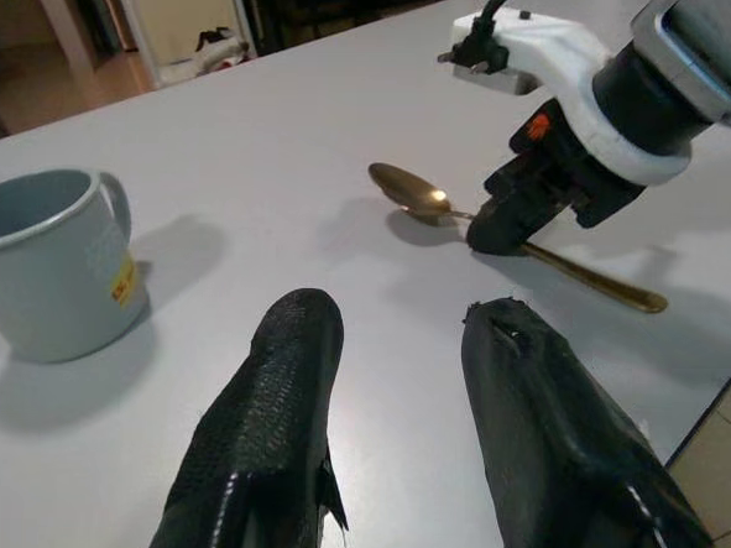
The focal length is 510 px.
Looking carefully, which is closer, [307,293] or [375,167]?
[307,293]

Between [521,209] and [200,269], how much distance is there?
8.02 inches

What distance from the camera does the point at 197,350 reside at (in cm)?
27.8

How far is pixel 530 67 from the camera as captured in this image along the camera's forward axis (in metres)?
0.230

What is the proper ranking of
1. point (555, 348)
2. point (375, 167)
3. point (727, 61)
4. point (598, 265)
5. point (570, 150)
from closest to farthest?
point (555, 348), point (727, 61), point (570, 150), point (598, 265), point (375, 167)

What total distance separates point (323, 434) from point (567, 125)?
207 millimetres

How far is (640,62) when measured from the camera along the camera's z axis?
0.640 ft

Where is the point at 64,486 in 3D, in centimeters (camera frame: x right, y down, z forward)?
(-13.3, 9.5, 22.3)

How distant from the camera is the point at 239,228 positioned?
1.192 feet

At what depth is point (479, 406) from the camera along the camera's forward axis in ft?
0.290

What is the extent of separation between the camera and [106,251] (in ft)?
0.907

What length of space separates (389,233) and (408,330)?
0.291 feet

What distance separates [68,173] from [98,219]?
0.126ft

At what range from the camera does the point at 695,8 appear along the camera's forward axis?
173 mm

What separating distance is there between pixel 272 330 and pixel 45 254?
0.225 metres

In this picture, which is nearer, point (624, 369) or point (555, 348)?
point (555, 348)

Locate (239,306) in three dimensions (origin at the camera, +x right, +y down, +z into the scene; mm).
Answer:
(-76, 19, 302)

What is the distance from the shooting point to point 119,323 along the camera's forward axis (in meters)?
0.291

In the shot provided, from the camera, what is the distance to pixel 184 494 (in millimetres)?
57

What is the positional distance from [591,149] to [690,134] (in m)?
0.036

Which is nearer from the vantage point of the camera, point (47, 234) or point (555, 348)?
point (555, 348)

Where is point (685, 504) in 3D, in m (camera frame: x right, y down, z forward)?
(0.036, 0.026, 0.058)

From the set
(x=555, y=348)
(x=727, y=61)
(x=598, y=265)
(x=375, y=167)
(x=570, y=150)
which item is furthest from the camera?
(x=375, y=167)
